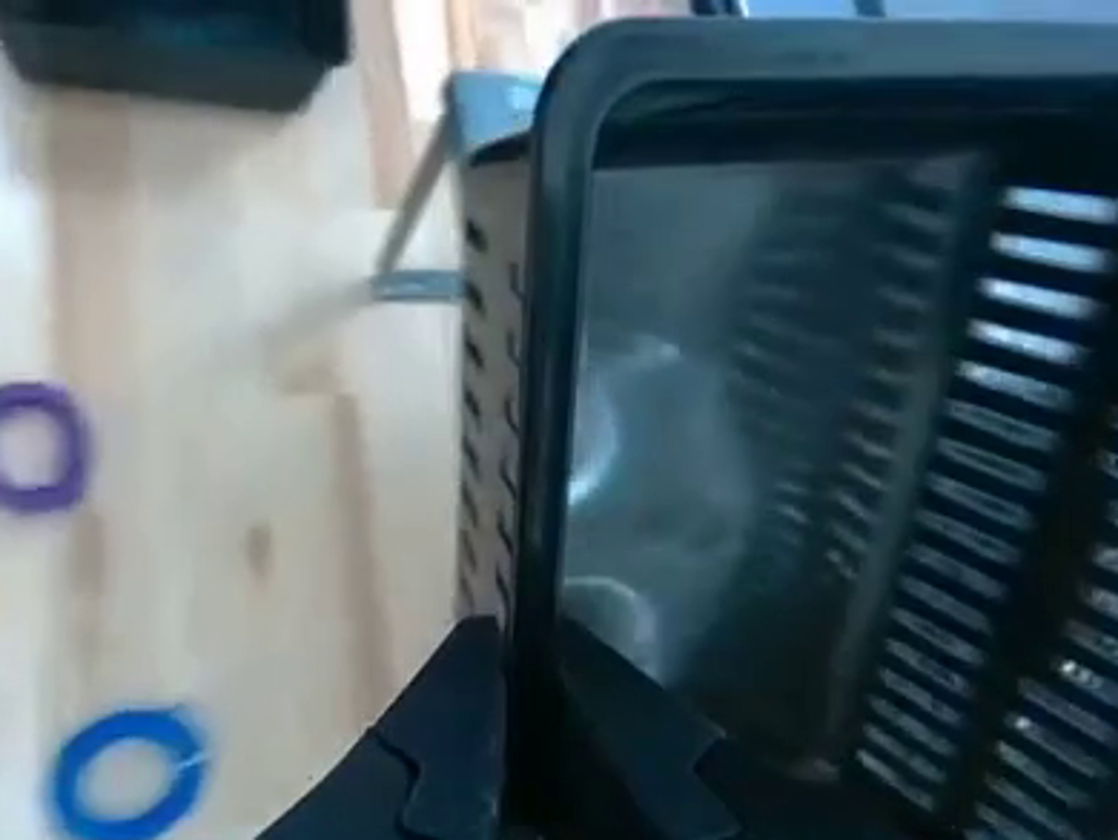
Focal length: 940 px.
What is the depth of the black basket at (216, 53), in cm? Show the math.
Physical span ≈ 14.3 cm
Edges: (10, 55), (348, 55)
Span in pixels = 348 - 10 = 338 px
Distance from the camera = focal length * physical span / span in pixels = 940 * 14.3 / 338 = 39.8 cm
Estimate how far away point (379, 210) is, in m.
0.45
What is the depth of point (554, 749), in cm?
9.0
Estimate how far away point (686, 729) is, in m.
0.08
